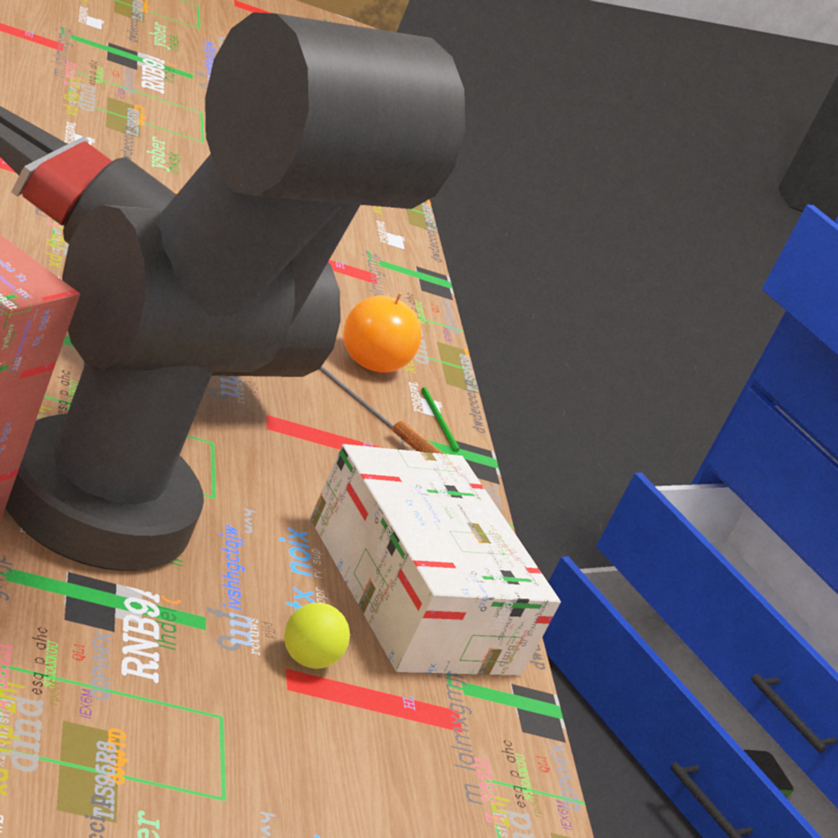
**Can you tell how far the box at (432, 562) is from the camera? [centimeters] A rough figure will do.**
123

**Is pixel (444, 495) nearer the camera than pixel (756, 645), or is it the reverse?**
pixel (444, 495)

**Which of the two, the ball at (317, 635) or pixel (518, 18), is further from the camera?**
pixel (518, 18)

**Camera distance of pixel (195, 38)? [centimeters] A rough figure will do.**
204

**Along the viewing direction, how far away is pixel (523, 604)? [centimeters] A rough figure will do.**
124

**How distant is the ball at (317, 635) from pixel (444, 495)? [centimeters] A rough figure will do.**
17

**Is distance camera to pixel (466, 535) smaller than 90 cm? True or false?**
false

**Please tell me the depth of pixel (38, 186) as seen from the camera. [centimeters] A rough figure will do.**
137

